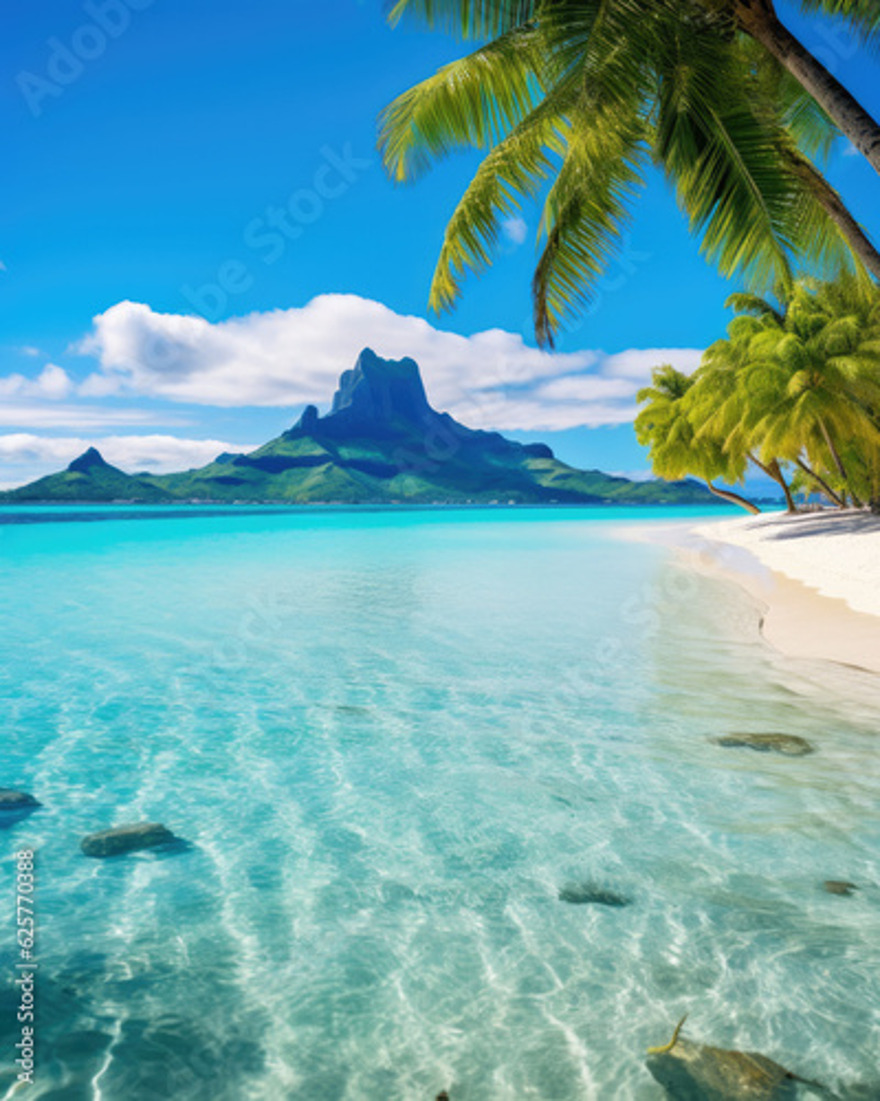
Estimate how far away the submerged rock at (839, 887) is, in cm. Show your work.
Edge pixels: (822, 884), (856, 890)
Physical size ≈ 16.8 cm
Size in pixels = √((856 - 822)² + (890 - 884)²) = 35 px
Focal length ≈ 790 px
Distance = focal length · physical size / size in pixels = 790 · 16.8 / 35 = 379.2 cm
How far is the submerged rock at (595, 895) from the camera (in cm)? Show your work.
Edge pixels: (558, 894), (631, 899)
Physical size ≈ 36.9 cm
Size in pixels = √((631 - 558)² + (899 - 894)²) = 73 px
Distance = focal length · physical size / size in pixels = 790 · 36.9 / 73 = 399.3 cm
